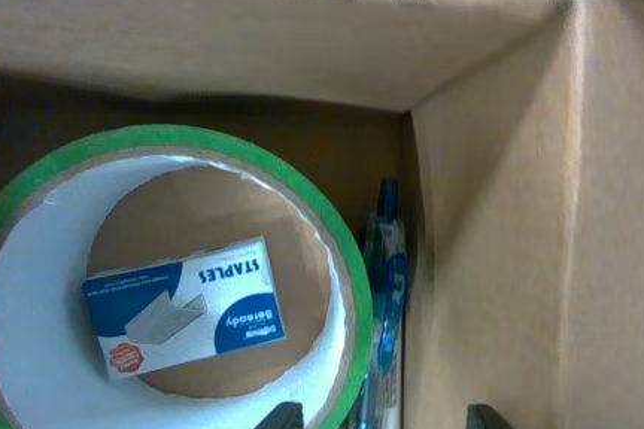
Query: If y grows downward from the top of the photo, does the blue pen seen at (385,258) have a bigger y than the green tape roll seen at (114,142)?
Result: Yes
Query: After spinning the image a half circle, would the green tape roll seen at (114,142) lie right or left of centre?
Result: Right
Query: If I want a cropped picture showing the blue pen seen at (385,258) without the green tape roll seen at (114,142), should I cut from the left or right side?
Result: Left
